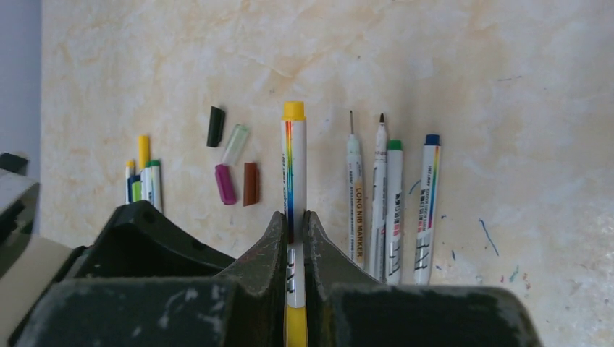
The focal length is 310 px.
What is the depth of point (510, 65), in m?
0.192
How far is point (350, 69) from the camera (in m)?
0.248
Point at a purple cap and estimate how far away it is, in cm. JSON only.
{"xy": [222, 173], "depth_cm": 31.3}
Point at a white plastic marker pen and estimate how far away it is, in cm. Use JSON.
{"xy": [431, 153], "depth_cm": 20.9}
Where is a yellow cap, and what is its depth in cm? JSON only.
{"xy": [295, 108], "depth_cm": 13.3}
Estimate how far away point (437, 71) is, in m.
0.214
